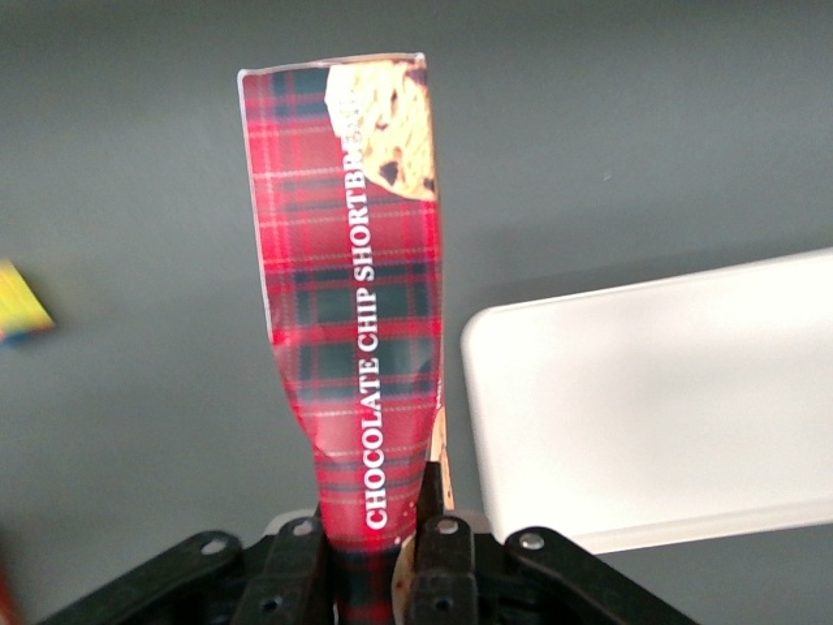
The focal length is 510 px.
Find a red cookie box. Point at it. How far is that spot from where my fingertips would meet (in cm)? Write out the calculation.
Where the fingertips would meet: pixel (382, 481), depth ≈ 16.3 cm
Red cookie box: pixel (353, 327), depth ≈ 10.6 cm
Forward = object depth - fingertip depth = 10.6 - 16.3 = -5.7 cm
Right of the fingertips ≈ -0.2 cm
Down from the fingertips ≈ -5.1 cm
Straight-line distance = √(forward² + right² + down²) = √((-5.7)² + (-0.2)² + (-5.1)²) = 7.7 cm
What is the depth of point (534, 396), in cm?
47.4
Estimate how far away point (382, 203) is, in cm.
10.2
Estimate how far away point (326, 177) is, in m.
0.101
